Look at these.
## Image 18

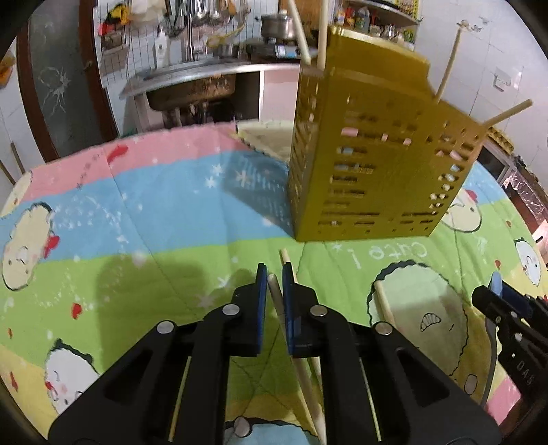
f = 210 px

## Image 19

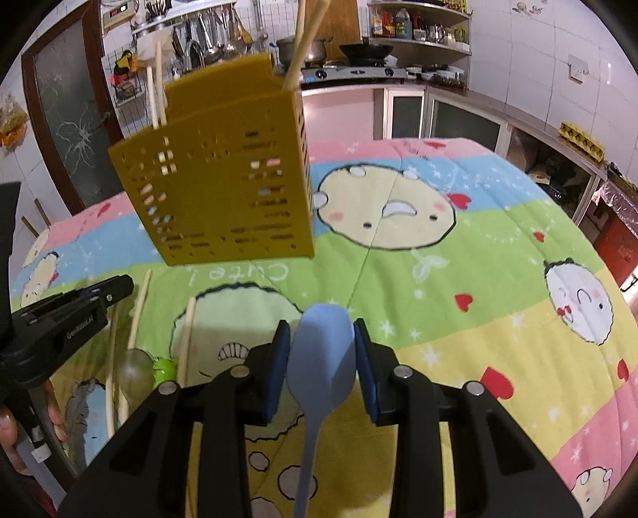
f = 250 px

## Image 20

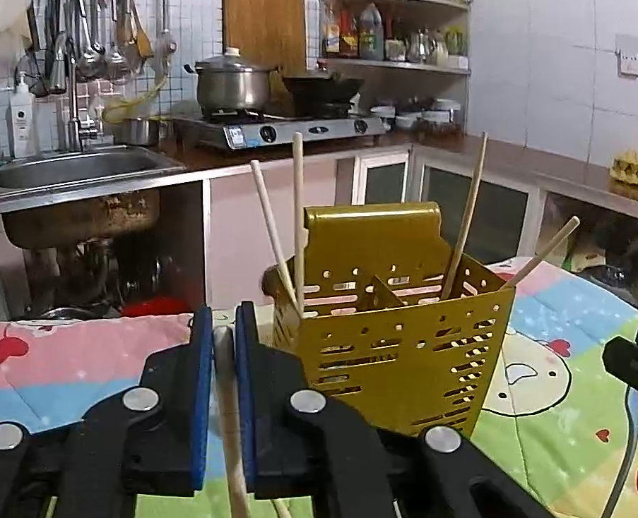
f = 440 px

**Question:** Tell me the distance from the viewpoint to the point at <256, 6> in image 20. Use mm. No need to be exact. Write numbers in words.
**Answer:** one thousand five hundred seventy-seven millimetres

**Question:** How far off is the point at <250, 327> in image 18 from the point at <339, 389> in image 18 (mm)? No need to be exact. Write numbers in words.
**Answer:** forty millimetres

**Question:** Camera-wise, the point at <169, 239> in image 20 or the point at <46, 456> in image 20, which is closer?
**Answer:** the point at <46, 456> in image 20

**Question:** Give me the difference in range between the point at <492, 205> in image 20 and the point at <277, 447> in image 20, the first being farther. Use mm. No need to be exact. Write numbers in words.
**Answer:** one thousand three hundred ninety-four millimetres

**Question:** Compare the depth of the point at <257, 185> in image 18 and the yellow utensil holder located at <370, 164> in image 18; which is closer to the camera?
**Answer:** the yellow utensil holder located at <370, 164> in image 18

